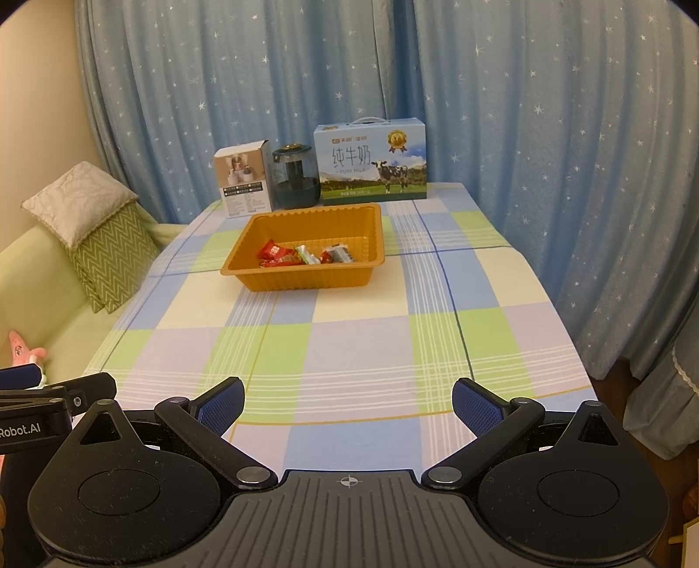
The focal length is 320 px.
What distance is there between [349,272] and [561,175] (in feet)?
2.617

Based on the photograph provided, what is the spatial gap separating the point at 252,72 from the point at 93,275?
40.83 inches

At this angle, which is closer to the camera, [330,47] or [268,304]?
[268,304]

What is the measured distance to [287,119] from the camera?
100.7 cm

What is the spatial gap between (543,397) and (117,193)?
5.358ft

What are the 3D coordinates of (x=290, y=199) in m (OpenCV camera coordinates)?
(-0.153, -0.269, 0.823)

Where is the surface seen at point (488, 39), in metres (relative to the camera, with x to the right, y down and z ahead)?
(0.394, -0.744, 0.635)

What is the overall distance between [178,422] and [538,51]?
1070 millimetres

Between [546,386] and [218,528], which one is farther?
[546,386]

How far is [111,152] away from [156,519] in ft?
6.193

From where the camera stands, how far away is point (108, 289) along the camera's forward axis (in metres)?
1.132

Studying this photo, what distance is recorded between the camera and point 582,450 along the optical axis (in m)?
0.055

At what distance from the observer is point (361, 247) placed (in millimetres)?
655

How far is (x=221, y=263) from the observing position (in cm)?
67.1

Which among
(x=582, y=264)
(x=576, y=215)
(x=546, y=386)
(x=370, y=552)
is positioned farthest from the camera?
(x=582, y=264)

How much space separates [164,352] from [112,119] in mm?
1493

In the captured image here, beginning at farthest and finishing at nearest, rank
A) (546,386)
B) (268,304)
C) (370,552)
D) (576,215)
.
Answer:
(576,215) > (268,304) > (546,386) > (370,552)

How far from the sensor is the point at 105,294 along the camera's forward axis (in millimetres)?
1127

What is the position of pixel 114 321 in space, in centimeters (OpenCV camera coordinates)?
(-96.2, 7.8, 109.3)

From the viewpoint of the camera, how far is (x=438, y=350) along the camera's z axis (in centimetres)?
43.4

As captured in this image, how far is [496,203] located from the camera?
955 millimetres

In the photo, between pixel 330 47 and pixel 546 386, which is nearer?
pixel 546 386

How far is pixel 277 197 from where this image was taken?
83.2cm
